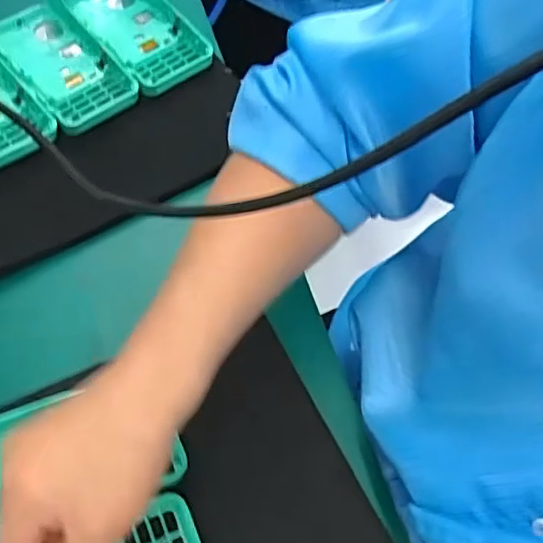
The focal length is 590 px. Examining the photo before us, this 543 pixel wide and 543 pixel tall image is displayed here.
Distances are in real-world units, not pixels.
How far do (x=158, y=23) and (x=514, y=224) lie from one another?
409 millimetres

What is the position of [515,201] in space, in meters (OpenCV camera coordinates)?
(0.100, -0.029, 0.255)

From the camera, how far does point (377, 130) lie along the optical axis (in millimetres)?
297

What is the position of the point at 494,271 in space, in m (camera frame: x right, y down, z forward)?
(0.097, 0.000, 0.269)

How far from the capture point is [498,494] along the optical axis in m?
0.245

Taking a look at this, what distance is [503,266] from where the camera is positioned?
26.5cm

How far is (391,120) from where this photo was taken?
292 mm

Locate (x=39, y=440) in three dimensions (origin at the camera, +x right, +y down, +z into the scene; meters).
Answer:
(-0.105, 0.077, 0.258)

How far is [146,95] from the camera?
0.501 meters

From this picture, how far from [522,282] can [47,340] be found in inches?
11.62

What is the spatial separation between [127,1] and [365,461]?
0.477 m

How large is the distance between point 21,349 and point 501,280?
0.302 m

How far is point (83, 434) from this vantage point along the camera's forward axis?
0.855ft

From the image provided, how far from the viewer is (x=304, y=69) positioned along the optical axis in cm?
30.2

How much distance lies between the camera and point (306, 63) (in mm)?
301

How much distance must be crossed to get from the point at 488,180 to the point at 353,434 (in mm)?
187

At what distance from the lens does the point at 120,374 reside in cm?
27.5
